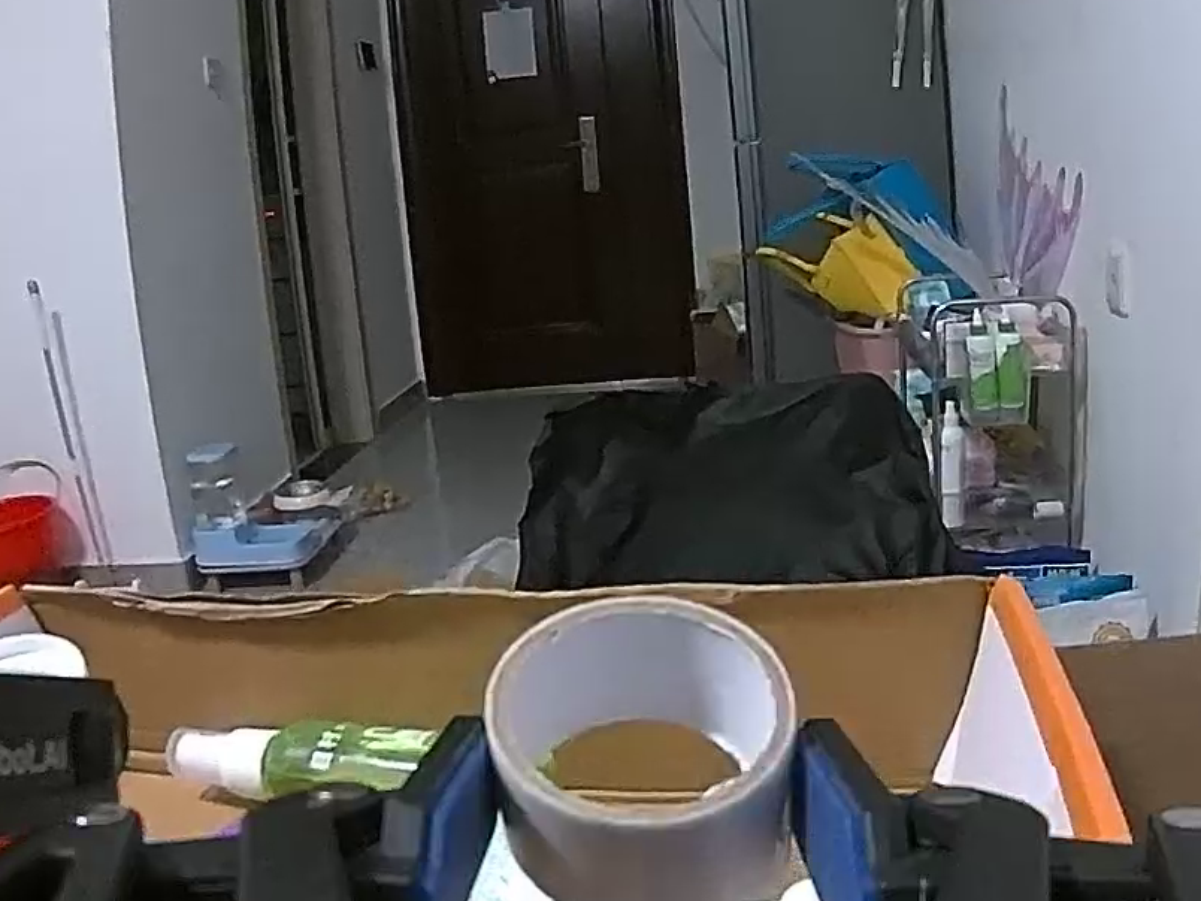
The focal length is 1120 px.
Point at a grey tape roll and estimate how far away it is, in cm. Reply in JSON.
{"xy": [680, 661], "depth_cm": 15.1}
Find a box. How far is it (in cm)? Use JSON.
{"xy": [944, 682], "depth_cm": 30.5}
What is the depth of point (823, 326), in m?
2.765
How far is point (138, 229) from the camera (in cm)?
246.2
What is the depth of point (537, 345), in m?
4.660
